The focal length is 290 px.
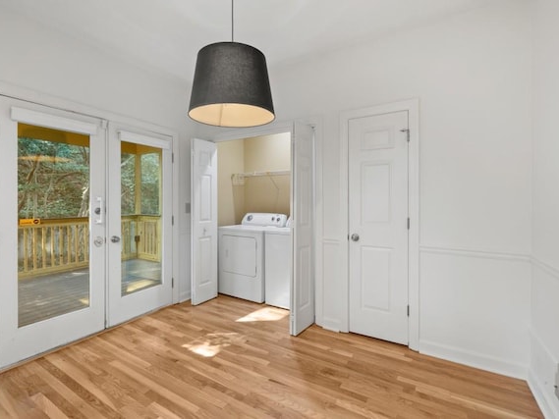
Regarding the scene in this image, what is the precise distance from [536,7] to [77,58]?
3.68 m

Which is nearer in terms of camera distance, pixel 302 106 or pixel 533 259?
pixel 533 259

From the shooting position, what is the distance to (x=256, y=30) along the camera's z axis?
2.56m

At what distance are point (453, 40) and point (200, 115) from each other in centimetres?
214

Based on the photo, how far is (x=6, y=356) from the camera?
215cm

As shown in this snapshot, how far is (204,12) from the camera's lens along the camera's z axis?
2311 mm

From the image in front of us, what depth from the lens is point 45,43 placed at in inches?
93.1

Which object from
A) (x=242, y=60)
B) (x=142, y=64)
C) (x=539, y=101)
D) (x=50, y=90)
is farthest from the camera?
(x=142, y=64)

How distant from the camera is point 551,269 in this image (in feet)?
5.85

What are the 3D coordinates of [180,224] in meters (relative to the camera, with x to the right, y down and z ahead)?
(-1.27, 0.19, 3.63)

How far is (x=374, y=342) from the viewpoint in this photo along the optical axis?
270cm

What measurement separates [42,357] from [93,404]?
0.92 metres

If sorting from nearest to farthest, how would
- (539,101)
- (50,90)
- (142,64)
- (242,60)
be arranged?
1. (242,60)
2. (539,101)
3. (50,90)
4. (142,64)

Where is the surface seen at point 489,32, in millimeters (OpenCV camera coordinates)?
(1610, -1358, 2270)

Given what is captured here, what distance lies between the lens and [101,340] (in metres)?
2.62

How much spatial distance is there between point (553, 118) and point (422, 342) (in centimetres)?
190

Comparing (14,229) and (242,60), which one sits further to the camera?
(14,229)

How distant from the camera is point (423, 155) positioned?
8.27ft

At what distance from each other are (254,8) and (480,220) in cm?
244

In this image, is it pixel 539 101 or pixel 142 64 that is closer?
pixel 539 101

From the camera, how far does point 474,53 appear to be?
2326 millimetres

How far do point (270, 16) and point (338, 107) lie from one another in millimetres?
1030

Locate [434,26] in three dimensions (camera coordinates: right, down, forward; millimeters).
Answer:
(1300, -1536, 2469)
